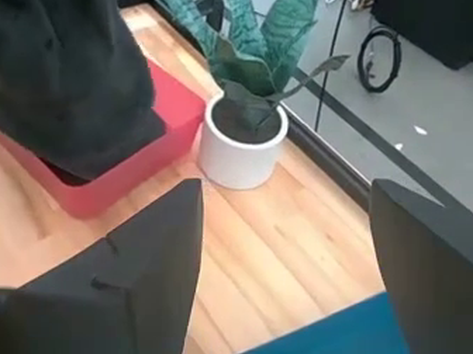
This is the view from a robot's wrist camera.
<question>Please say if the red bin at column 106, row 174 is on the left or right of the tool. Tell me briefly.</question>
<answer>Left, that's it.</answer>
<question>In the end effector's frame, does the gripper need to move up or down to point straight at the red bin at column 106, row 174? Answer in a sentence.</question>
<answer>Move down.</answer>
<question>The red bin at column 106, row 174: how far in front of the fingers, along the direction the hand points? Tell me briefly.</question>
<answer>Roughly 29.7 centimetres.</answer>
